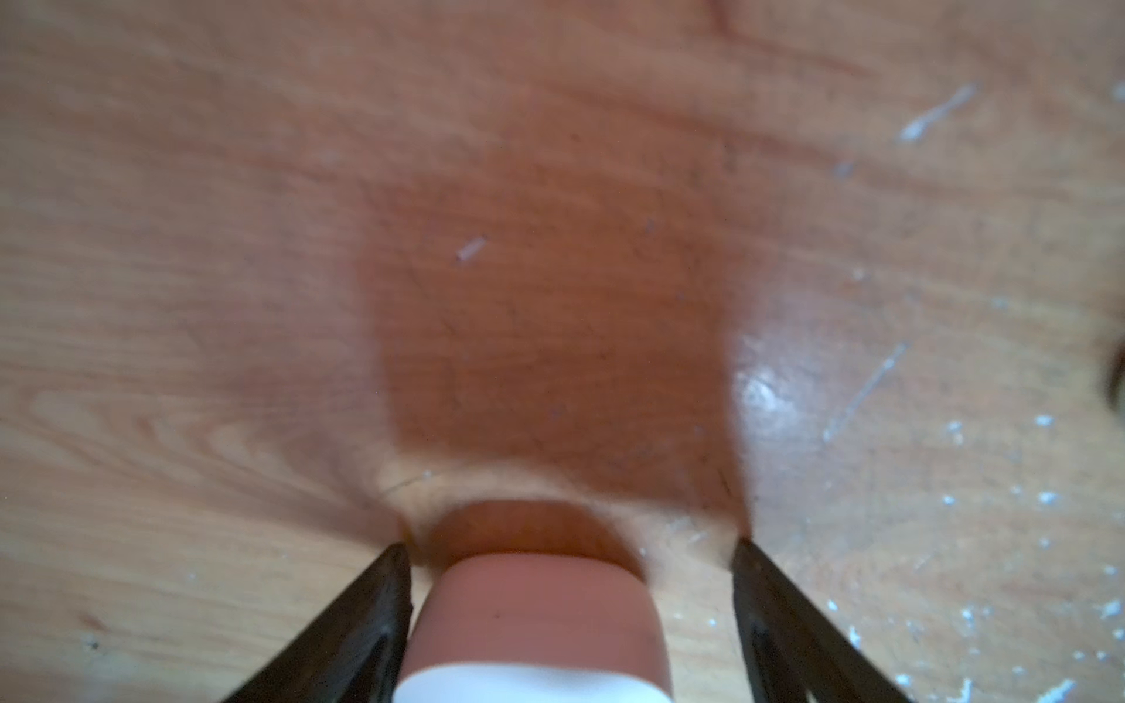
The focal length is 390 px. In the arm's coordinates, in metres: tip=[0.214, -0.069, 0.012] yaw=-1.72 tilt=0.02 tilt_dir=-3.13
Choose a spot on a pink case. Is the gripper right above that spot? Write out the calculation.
Pink case: at (535, 608)
Where the gripper would land: (569, 563)
Error right in the picture ≈ -0.007 m
Error up in the picture ≈ 0.007 m (measured in the arm's xy plane; from this camera angle, the point appears below the landing spot)
Picture right, in the arm's axes = (cos(yaw), sin(yaw)) = (cos(-1.72), sin(-1.72)) = (-0.149, -0.989)
Picture up, in the arm's axes = (-sin(yaw), cos(yaw)) = (0.989, -0.149)
Move = error right · picture right + error up · picture up = -0.007 · (-0.149, -0.989) + 0.007 · (0.989, -0.149) = (0.008, 0.006) m
New position = tip + move = (0.214, -0.069) + (0.008, 0.006) = (0.222, -0.063) m
Distance to move = √(0.008² + 0.006²) = 0.010 m
Lined up (within 0.02 m)? 0.010 < 0.02, so yes
